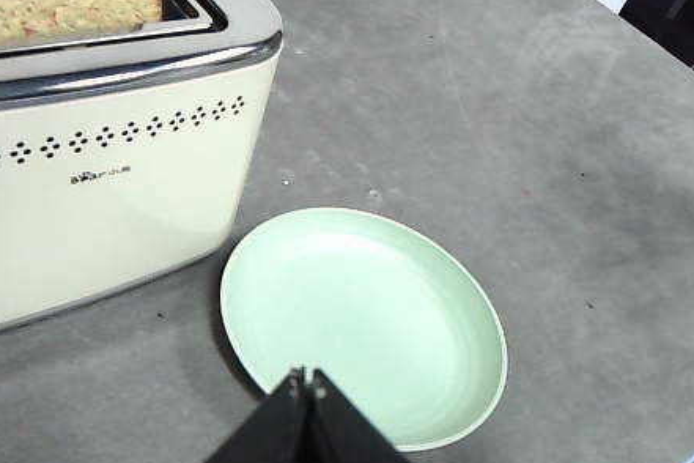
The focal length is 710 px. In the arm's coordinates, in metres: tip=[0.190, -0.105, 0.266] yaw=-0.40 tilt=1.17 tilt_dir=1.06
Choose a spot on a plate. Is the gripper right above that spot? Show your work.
Plate: pixel (365, 318)
Going straight down, the gripper lands: below the picture
Offset right in the picture ≈ 0.111 m
Offset up in the picture ≈ 0.251 m
Picture right, in the arm's axes = (cos(yaw), sin(yaw)) = (cos(-0.40), sin(-0.40)) = (0.921, -0.389)
Picture up, in the arm's axes = (-sin(yaw), cos(yaw)) = (0.389, 0.921)
Move = offset right · picture right + offset up · picture up = 0.111 · (0.921, -0.389) + 0.251 · (0.389, 0.921) = (0.200, 0.188) m
Goal = tip + move = (0.190, -0.105) + (0.200, 0.188) = (0.390, 0.083) m
Distance to move = √(0.200² + 0.188²) = 0.274 m
Lined up (within 0.02 m)? 0.274 ≥ 0.02, so no
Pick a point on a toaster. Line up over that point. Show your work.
Toaster: pixel (29, 185)
Going straight down, the gripper lands: below the picture
Offset right in the picture ≈ -0.101 m
Offset up in the picture ≈ 0.190 m
Picture right, in the arm's axes = (cos(yaw), sin(yaw)) = (cos(-0.40), sin(-0.40)) = (0.921, -0.389)
Picture up, in the arm's axes = (-sin(yaw), cos(yaw)) = (0.389, 0.921)
Move = offset right · picture right + offset up · picture up = -0.101 · (0.921, -0.389) + 0.190 · (0.389, 0.921) = (-0.019, 0.214) m
Goal = tip + move = (0.190, -0.105) + (-0.019, 0.214) = (0.171, 0.109) m
Distance to move = √((-0.019)² + 0.214²) = 0.215 m
Lined up before moving (within 0.02 m)? 0.215 ≥ 0.02, so no
